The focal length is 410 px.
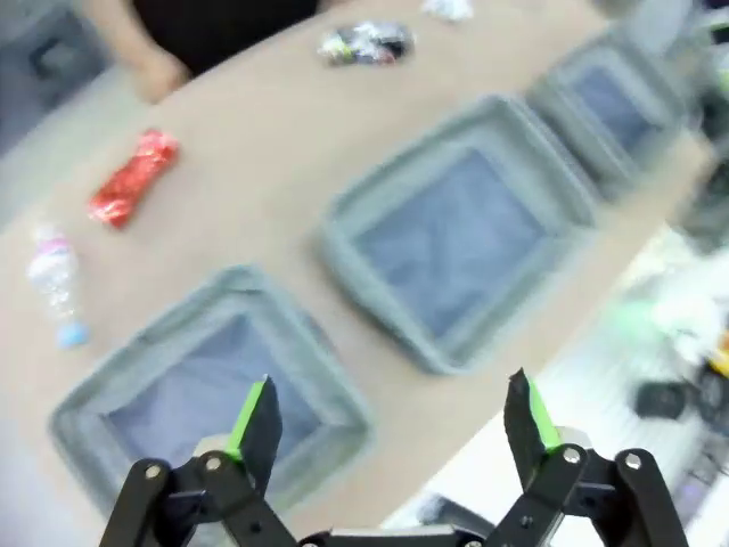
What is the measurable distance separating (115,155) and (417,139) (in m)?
0.384

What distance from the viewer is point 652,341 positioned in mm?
680

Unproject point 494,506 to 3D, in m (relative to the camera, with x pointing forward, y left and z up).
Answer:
(0.579, -0.205, -0.367)

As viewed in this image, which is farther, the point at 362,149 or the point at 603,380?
the point at 603,380

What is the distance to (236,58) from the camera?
0.504 meters

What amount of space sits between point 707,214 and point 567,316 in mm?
1562

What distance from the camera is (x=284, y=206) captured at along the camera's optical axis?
0.474 m

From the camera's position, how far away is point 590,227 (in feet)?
1.496

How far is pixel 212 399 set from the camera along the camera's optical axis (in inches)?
16.31

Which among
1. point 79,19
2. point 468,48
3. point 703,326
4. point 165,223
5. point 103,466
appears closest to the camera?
point 103,466

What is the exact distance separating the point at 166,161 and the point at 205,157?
5.3 centimetres

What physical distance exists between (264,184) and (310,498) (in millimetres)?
349

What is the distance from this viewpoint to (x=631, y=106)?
59.2 centimetres

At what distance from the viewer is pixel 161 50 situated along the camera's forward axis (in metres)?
0.538

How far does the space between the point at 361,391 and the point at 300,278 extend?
14.3 cm

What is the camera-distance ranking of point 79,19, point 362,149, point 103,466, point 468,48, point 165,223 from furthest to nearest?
1. point 79,19
2. point 468,48
3. point 362,149
4. point 165,223
5. point 103,466

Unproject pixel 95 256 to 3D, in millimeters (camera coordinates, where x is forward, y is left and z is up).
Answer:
(426, 331, 28)

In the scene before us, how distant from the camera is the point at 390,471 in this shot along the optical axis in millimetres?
434

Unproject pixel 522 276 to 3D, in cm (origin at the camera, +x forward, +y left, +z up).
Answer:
(49.4, -19.2, 0.4)

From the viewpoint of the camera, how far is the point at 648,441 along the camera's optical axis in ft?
2.139

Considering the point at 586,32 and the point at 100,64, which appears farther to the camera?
the point at 100,64

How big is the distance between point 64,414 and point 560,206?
2.090 feet

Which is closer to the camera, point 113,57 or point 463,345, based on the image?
point 463,345
